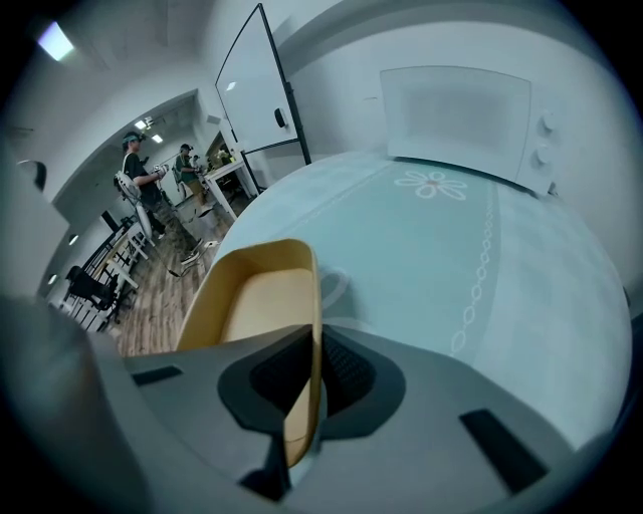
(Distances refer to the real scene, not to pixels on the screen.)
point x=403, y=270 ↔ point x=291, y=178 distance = 44.8 cm
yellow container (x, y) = x=249, y=302
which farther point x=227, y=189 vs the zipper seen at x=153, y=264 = Not visible
